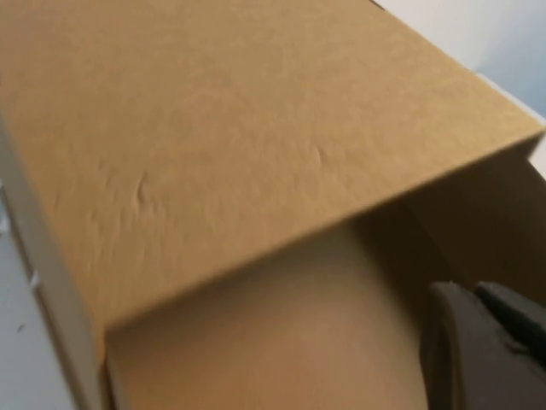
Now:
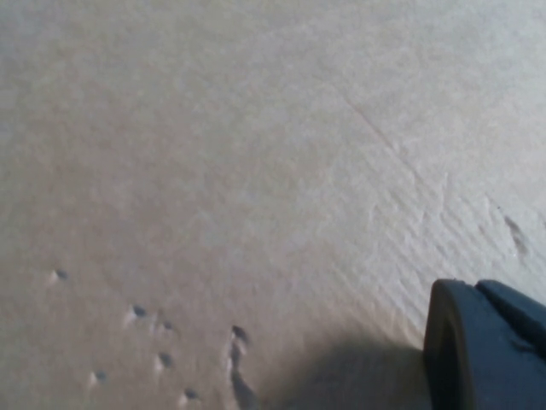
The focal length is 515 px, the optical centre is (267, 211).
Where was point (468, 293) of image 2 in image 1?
on the gripper
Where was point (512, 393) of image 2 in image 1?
on the gripper
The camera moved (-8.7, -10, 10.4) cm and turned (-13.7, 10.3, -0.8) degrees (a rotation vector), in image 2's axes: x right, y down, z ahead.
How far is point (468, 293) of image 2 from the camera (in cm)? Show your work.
In image 1: it moves with the camera, so can't triangulate
Estimated depth ≈ 11.1 cm
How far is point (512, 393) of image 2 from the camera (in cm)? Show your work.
In image 1: it moves with the camera, so can't triangulate
Estimated depth ≈ 7.5 cm
